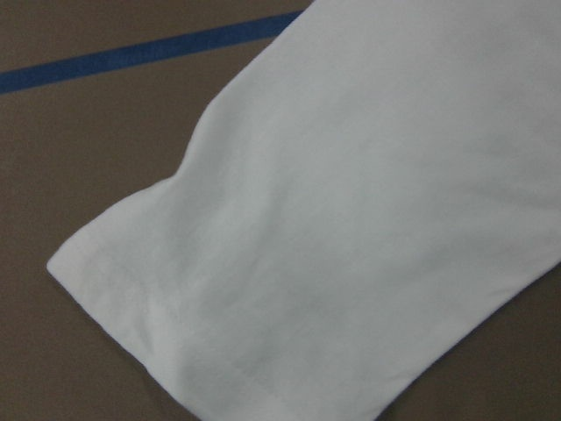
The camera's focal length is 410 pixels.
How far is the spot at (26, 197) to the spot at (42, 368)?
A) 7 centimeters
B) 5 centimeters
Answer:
A
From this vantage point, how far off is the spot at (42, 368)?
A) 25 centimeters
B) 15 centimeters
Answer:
B
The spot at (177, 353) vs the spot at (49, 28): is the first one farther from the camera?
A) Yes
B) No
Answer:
B
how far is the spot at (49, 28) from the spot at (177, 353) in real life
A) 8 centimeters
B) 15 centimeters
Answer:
B
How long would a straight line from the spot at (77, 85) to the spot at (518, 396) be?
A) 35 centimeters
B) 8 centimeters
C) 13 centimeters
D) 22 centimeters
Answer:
D
